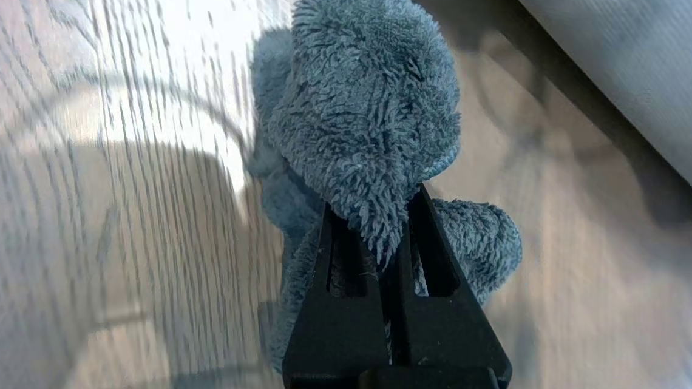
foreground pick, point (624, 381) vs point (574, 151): Point (574, 151)
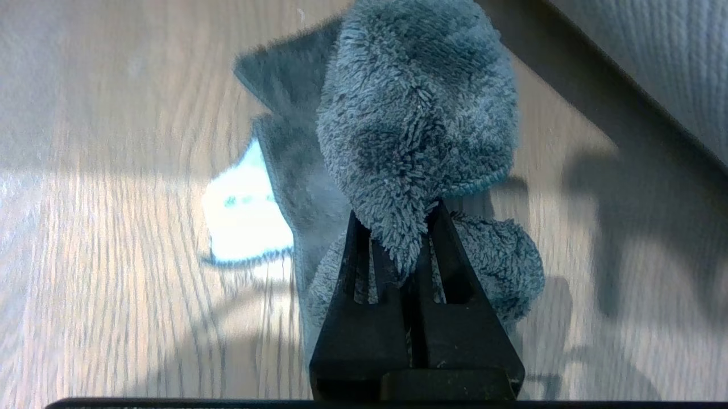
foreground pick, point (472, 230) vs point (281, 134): Point (472, 230)
